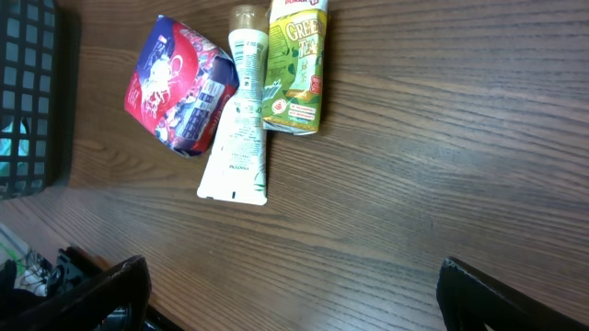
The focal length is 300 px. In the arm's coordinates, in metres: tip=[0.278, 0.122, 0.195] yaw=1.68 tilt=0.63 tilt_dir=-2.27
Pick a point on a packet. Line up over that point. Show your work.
Packet: at (185, 82)
Where the gripper would land: (392, 204)
Gap right in the picture ≈ -0.215 m
Gap up in the picture ≈ 0.129 m
Picture right, in the arm's axes = (cos(yaw), sin(yaw)) = (cos(1.68), sin(1.68)) = (-0.109, 0.994)
Picture up, in the arm's axes = (-sin(yaw), cos(yaw)) = (-0.994, -0.109)
Move = gap right × picture right + gap up × picture up = -0.215 × (-0.109, 0.994) + 0.129 × (-0.994, -0.109) = (-0.105, -0.228) m
Target = tip + move = (0.278, 0.122) + (-0.105, -0.228) = (0.173, -0.106) m
Length of the move = √((-0.105)² + (-0.228)²) = 0.251 m
Lined up before the move (within 0.02 m)? 0.251 ≥ 0.02, so no
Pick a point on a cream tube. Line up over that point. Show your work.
Cream tube: at (234, 177)
Where the gripper would land: (392, 204)
Gap right in the picture ≈ -0.163 m
Gap up in the picture ≈ 0.023 m
Picture right, in the arm's axes = (cos(yaw), sin(yaw)) = (cos(1.68), sin(1.68)) = (-0.109, 0.994)
Picture up, in the arm's axes = (-sin(yaw), cos(yaw)) = (-0.994, -0.109)
Move = gap right × picture right + gap up × picture up = -0.163 × (-0.109, 0.994) + 0.023 × (-0.994, -0.109) = (-0.005, -0.165) m
Target = tip + move = (0.278, 0.122) + (-0.005, -0.165) = (0.273, -0.043) m
Length of the move = √((-0.005)² + (-0.165)²) = 0.165 m
Lined up before the move (within 0.02 m)? 0.165 ≥ 0.02, so no
